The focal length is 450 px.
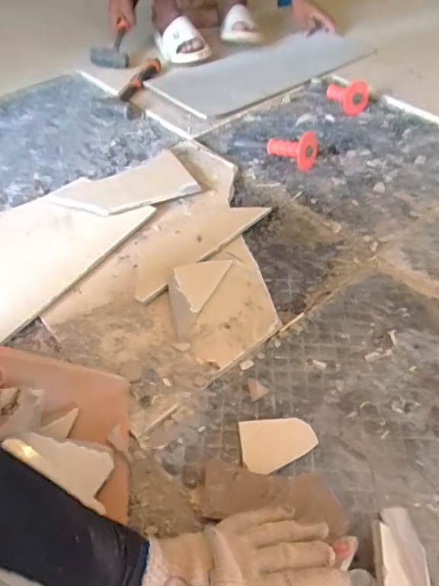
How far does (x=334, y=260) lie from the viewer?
77.8 centimetres

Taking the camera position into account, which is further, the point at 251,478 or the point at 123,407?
the point at 123,407

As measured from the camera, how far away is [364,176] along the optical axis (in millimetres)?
936

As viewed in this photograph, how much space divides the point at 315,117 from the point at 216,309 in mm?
681

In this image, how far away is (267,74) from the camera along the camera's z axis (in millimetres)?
1235

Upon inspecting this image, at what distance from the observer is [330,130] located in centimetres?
106.9

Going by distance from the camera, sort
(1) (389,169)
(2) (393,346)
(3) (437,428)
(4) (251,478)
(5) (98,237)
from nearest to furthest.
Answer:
(4) (251,478) < (3) (437,428) < (2) (393,346) < (5) (98,237) < (1) (389,169)

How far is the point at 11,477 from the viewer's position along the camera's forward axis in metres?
0.342

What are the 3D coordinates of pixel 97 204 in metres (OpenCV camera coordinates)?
(-0.223, -0.163, 0.827)

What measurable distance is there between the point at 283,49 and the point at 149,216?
0.776m

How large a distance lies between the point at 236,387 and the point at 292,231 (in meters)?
0.339

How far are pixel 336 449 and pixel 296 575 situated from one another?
205 mm

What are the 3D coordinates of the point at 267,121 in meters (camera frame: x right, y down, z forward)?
(0.119, -0.421, 1.110)

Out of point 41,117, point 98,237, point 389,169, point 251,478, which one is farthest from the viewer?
point 41,117

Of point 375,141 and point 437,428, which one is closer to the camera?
point 437,428

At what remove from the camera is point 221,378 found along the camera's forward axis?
2.032 feet

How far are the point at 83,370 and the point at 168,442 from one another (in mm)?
146

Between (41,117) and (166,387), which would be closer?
(166,387)

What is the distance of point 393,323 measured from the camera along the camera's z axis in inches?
26.80

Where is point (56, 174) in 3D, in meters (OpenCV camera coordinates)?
(-0.341, -0.247, 0.941)

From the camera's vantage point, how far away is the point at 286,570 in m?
0.379

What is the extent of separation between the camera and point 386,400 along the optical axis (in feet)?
1.964

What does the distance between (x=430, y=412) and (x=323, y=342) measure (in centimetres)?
16.5
